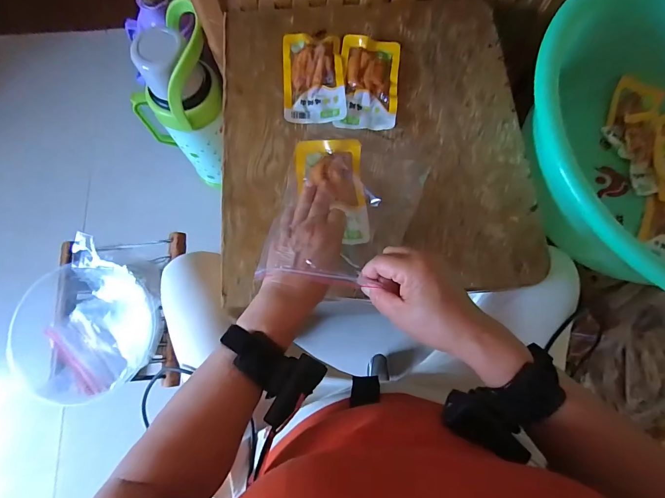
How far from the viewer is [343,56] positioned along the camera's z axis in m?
0.49

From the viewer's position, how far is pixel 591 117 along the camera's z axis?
602mm

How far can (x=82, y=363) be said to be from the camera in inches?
24.33

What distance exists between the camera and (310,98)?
478mm

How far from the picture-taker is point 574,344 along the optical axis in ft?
2.46

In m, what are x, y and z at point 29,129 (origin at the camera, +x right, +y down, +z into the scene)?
(-1.144, -0.454, 1.343)

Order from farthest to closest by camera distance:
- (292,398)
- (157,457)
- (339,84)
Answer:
(339,84)
(292,398)
(157,457)

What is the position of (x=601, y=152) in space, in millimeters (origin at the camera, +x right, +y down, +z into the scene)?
(452, -163, 586)

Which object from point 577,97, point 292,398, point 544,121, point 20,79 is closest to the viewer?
point 292,398

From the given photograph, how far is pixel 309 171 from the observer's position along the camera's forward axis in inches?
17.10

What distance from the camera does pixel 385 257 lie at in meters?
0.32

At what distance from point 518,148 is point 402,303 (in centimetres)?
29.9

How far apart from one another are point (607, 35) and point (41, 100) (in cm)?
171.7

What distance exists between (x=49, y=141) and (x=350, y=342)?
1451mm

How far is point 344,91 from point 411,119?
0.10 meters

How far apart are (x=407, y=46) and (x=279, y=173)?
26.8cm

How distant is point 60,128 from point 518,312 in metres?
1.73

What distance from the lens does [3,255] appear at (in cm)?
155.6

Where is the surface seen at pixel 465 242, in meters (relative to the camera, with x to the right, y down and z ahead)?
(0.164, -0.008, 0.429)

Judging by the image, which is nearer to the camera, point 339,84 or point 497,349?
point 497,349

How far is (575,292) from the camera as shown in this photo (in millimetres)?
446

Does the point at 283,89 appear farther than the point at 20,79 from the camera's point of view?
No
